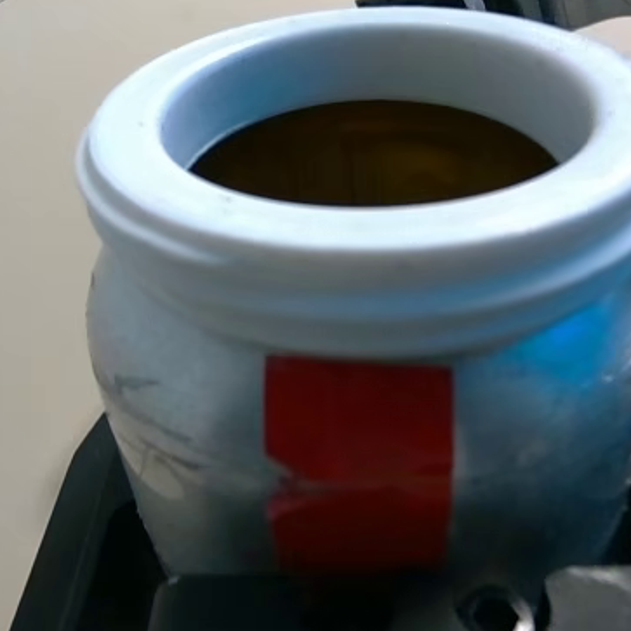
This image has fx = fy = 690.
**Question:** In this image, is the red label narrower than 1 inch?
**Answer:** yes

